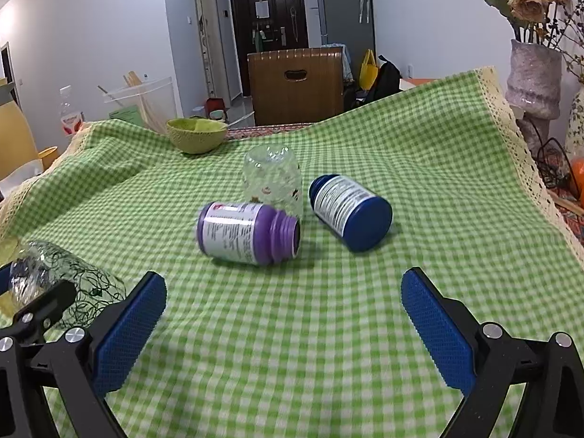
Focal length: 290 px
Moving the green bowl seen at (195, 135) toward the blue pill bottle seen at (358, 214): is that a move to the left or to the right in this view?

right

quick one: does the blue pill bottle seen at (358, 214) move right or left to get to the purple bottle seen at (258, 234)?

left

quick depth q: does the green bowl seen at (195, 135) need to go farther from the cam or closer to the cam to get to the purple bottle seen at (258, 234)?

closer

With the camera as the reference point, is the blue pill bottle seen at (358, 214) closer or farther than the green bowl seen at (195, 135)?

closer

Does the blue pill bottle seen at (358, 214) span less than 3.8 centimeters in width? Return a boolean.

False

is a 8.4 centimeters opening between the fingers wide enough for the purple bottle seen at (258, 234)? Return a boolean.

True

Moving the blue pill bottle seen at (358, 214) toward the green bowl seen at (195, 135): up or down, as seen in the picture?

up

